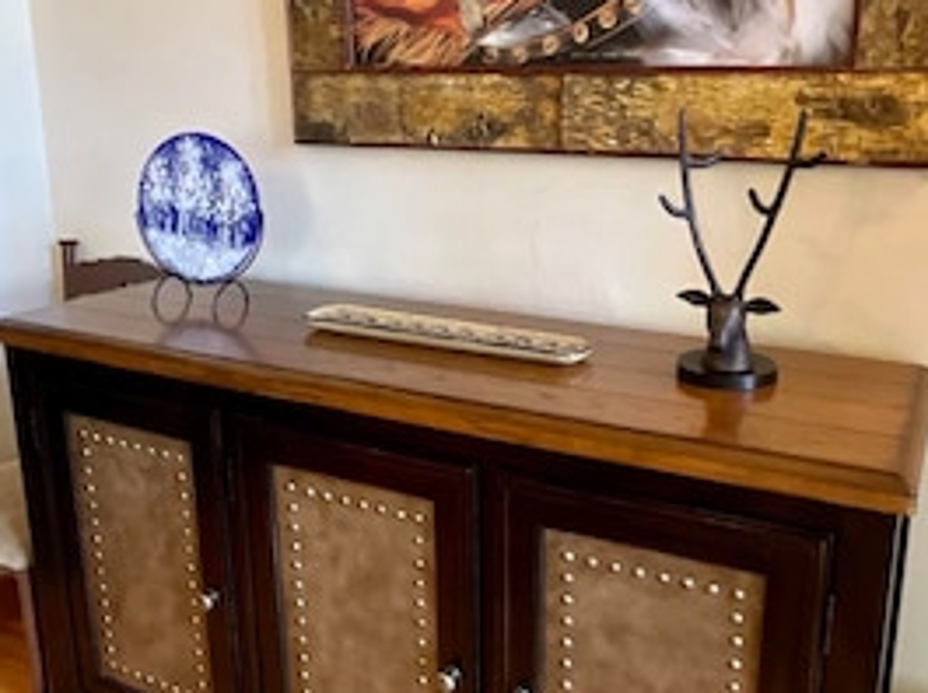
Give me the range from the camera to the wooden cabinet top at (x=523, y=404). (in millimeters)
around 1411 mm
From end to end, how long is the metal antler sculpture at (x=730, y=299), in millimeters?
around 383 mm
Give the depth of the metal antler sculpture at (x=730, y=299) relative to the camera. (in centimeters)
around 149.6 cm
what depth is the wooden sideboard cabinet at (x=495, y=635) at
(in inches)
around 58.9 in
